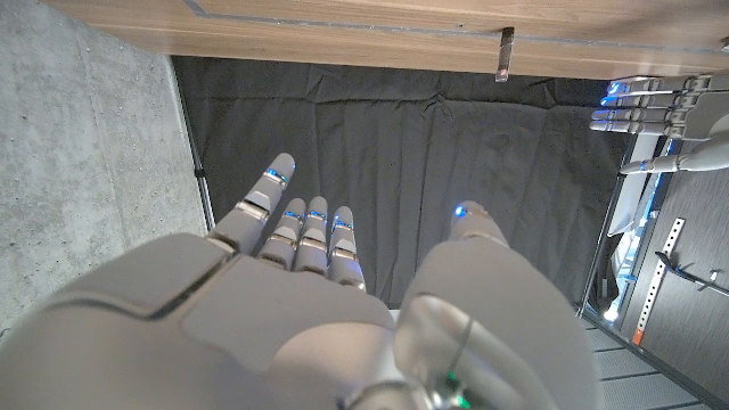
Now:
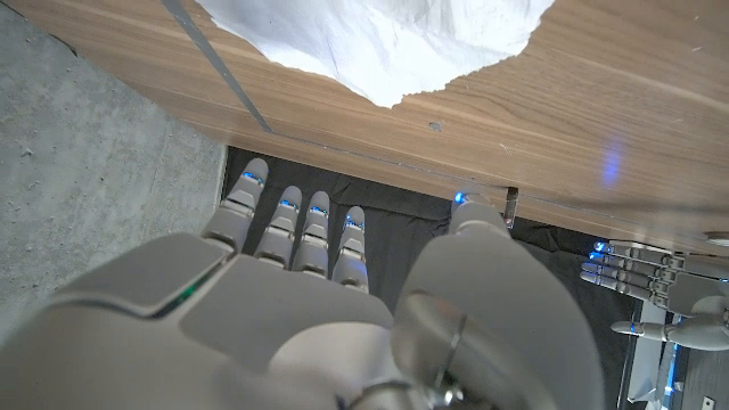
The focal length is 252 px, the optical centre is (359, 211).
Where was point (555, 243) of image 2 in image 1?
[552, 98]
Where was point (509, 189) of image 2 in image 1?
[504, 31]
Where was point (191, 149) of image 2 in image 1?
[125, 67]
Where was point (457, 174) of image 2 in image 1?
[441, 25]
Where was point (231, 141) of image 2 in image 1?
[172, 47]
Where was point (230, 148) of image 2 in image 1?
[174, 58]
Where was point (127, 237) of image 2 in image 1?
[93, 181]
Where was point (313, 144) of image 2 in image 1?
[262, 21]
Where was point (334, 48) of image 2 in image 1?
out of view
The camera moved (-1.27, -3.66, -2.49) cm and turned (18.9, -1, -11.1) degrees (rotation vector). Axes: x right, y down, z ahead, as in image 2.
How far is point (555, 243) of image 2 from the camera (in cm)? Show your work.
Same point in image 1: (552, 98)
Lens distortion: small, but non-square pixels can throw off triangulation
Depth by eye ≈ 90.7 cm
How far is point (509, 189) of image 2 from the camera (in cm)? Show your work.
Same point in image 1: (504, 31)
Lens distortion: small, but non-square pixels can throw off triangulation
Depth by eye ≈ 51.1 cm
